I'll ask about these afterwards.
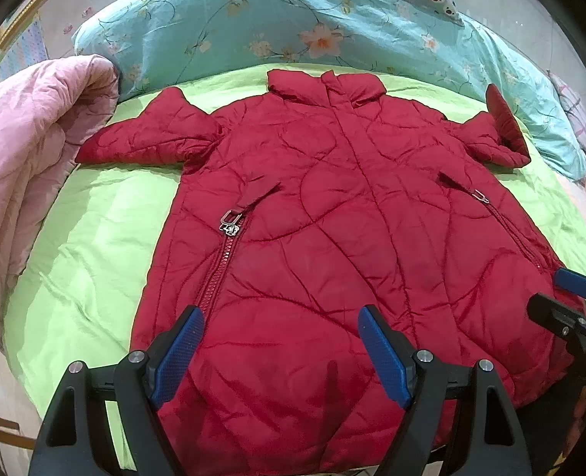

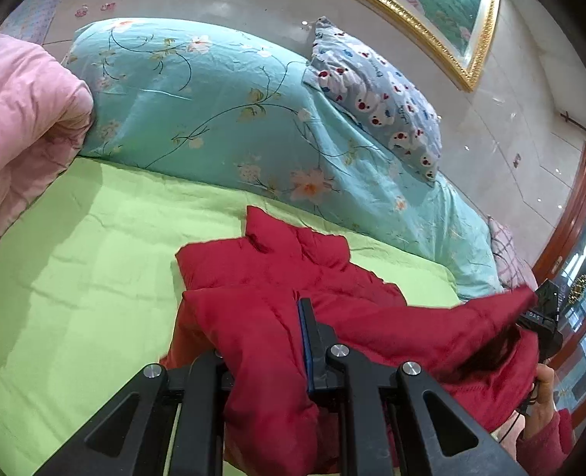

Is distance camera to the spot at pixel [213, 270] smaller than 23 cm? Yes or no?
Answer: No.
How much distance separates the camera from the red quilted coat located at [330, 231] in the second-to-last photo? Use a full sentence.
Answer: The distance from the camera to the red quilted coat located at [330, 231] in the second-to-last photo is 22.3 cm.
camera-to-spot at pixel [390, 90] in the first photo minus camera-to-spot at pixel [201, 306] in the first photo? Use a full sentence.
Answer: The spot at pixel [390, 90] in the first photo sits deeper in the scene than the spot at pixel [201, 306] in the first photo, by 31.3 cm.
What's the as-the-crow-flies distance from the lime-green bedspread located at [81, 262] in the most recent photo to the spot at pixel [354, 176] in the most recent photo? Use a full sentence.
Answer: Going straight from the lime-green bedspread located at [81, 262] in the most recent photo to the spot at pixel [354, 176] in the most recent photo covers 60.9 cm.
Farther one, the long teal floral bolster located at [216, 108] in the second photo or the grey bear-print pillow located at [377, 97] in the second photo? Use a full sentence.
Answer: Out of the long teal floral bolster located at [216, 108] in the second photo and the grey bear-print pillow located at [377, 97] in the second photo, the one further from the camera is the grey bear-print pillow.
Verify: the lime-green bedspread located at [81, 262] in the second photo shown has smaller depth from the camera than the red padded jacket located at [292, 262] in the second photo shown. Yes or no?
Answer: Yes.
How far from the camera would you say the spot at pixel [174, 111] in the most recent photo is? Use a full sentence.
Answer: The estimated depth of the spot at pixel [174, 111] in the most recent photo from the camera is 38.2 cm.
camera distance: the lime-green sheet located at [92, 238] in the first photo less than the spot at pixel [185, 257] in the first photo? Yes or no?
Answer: No.
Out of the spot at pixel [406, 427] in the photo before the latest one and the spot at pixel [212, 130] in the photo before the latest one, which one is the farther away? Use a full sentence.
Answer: Between the spot at pixel [406, 427] in the photo before the latest one and the spot at pixel [212, 130] in the photo before the latest one, the greater distance from the camera belongs to the spot at pixel [212, 130] in the photo before the latest one.
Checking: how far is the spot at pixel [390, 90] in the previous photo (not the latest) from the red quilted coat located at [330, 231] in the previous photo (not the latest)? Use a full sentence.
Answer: The estimated distance from the red quilted coat located at [330, 231] in the previous photo (not the latest) to the spot at pixel [390, 90] in the previous photo (not the latest) is 51.2 cm.
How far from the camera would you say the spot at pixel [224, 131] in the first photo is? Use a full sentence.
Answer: Along the camera's viewing axis, the spot at pixel [224, 131] in the first photo is 31.9 cm out.
